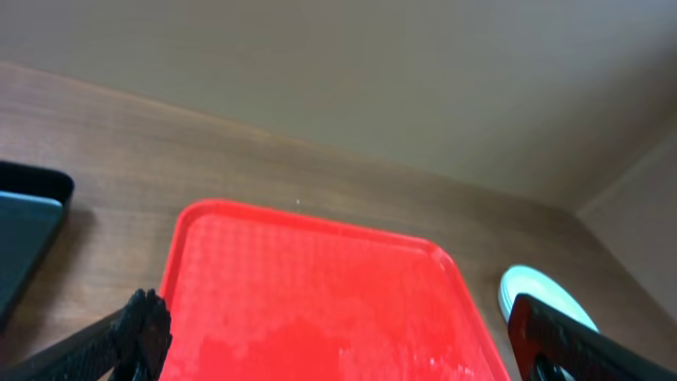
1. need to line the fingers up with the black tray located at (36,188), which way, left or right?
Measured against the claw, the black tray located at (36,188) lies left.
2. How far forward along the tool axis does the black tray located at (36,188) sit relative to the gripper's fingertips?
The approach-axis offset between the TCP and the black tray located at (36,188) is 9.2 in.
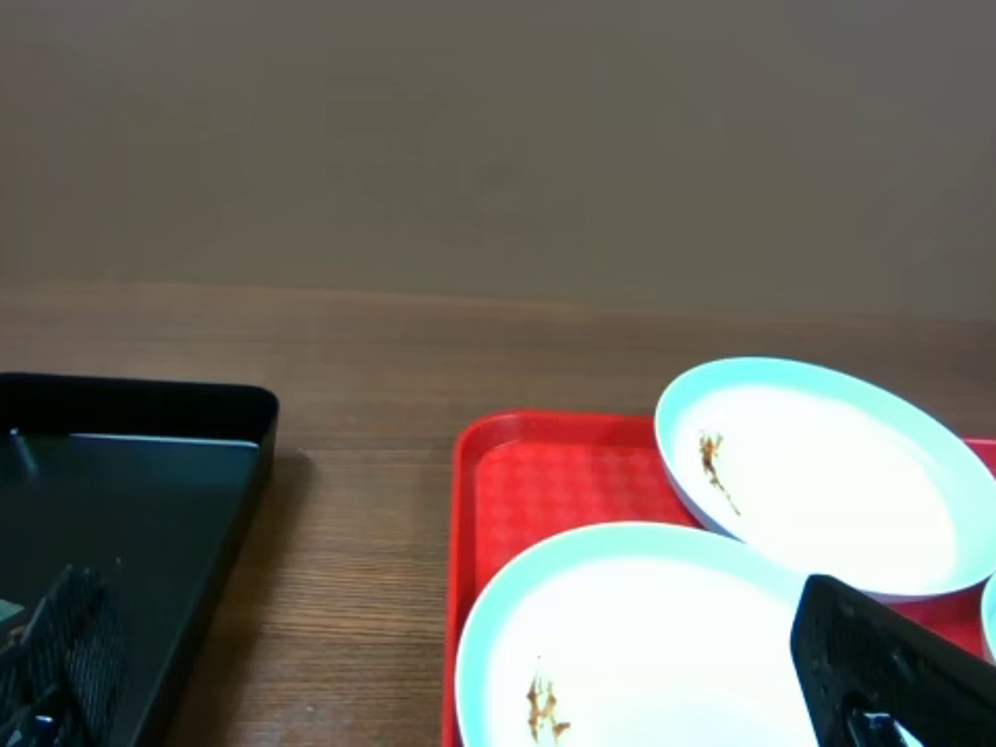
3. need to line the fingers up with the plate located at (816,467), which way, left or right?
Measured against the claw, the plate located at (816,467) lies right.
4. How far forward along the tool axis does the plate located at (816,467) sit relative to the gripper's fingertips?
The approach-axis offset between the TCP and the plate located at (816,467) is 10.5 in.
